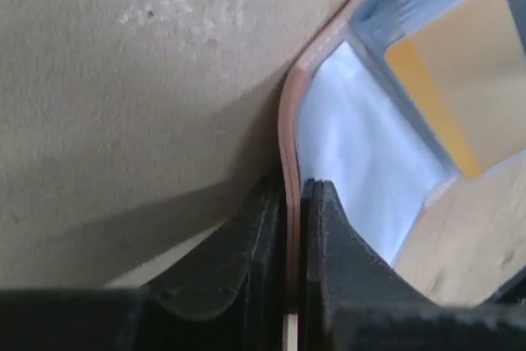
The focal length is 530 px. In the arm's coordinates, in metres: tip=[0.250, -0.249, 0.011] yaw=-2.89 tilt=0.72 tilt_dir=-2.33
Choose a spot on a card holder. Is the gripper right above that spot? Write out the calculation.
Card holder: at (445, 72)
Spot straight below the gripper: (298, 186)
Offset right in the image ≈ 0.050 m
Offset up in the image ≈ 0.024 m
Image right, in the arm's axes = (cos(yaw), sin(yaw)) = (cos(-2.89), sin(-2.89)) = (-0.969, -0.249)
Image up, in the arm's axes = (-sin(yaw), cos(yaw)) = (0.249, -0.969)
Move = offset right · image right + offset up · image up = 0.050 · (-0.969, -0.249) + 0.024 · (0.249, -0.969) = (-0.042, -0.036) m
Target = tip + move = (0.250, -0.249) + (-0.042, -0.036) = (0.208, -0.285) m
Distance to move = √((-0.042)² + (-0.036)²) = 0.055 m
Lined up (within 0.02 m)? 0.055 ≥ 0.02, so no
